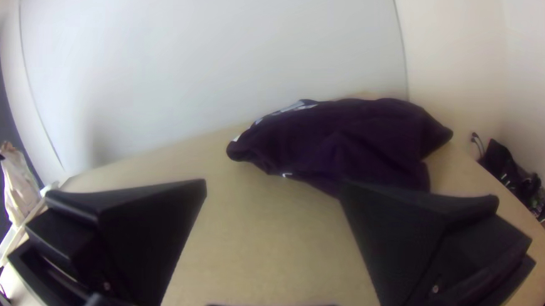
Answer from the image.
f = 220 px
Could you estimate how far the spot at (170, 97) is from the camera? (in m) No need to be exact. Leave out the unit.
0.67
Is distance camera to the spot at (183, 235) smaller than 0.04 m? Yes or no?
no
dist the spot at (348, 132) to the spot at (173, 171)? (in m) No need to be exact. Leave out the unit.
0.37
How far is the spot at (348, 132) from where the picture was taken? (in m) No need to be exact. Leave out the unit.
0.22
